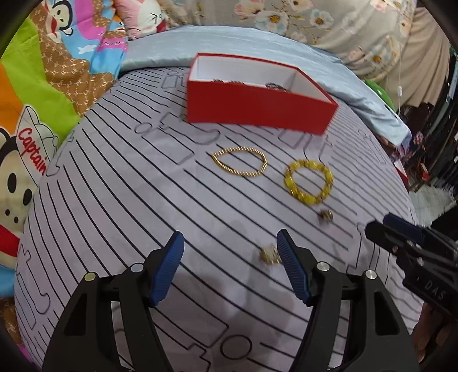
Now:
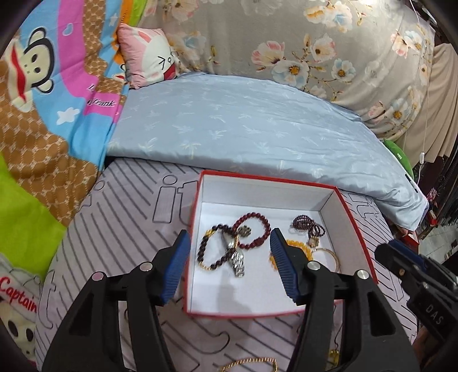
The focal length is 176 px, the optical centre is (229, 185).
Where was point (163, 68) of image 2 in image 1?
[155, 23]
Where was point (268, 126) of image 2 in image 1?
[247, 49]
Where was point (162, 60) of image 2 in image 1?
[155, 16]
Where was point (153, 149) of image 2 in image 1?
[160, 58]
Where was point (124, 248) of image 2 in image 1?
[140, 101]
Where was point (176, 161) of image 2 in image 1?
[177, 63]
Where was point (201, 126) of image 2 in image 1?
[194, 47]
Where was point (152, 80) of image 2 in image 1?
[147, 32]
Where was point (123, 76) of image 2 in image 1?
[123, 28]
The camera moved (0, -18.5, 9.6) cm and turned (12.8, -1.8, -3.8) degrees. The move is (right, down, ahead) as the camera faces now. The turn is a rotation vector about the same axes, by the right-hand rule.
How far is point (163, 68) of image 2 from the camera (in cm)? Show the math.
Match in image 1: (155, 23)
Lens distortion: too large to triangulate
Depth ≈ 67.3 cm
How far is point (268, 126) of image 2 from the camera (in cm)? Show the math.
Match in image 1: (247, 49)
Lens distortion: too large to triangulate
Depth ≈ 46.3 cm
